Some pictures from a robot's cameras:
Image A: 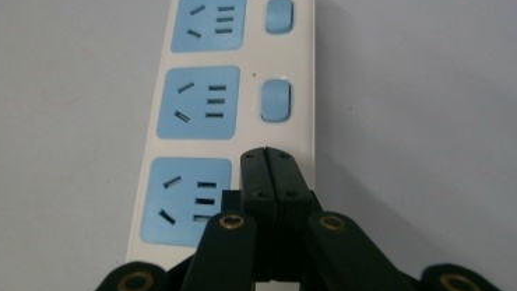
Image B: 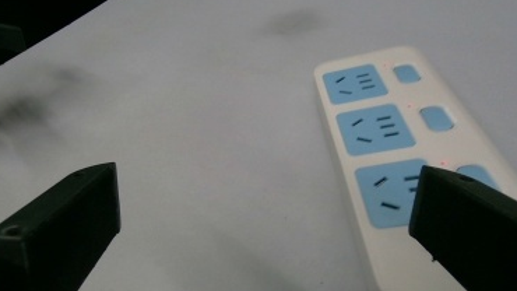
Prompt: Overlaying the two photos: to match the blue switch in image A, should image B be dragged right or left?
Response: left

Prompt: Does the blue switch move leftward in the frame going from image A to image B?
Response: no

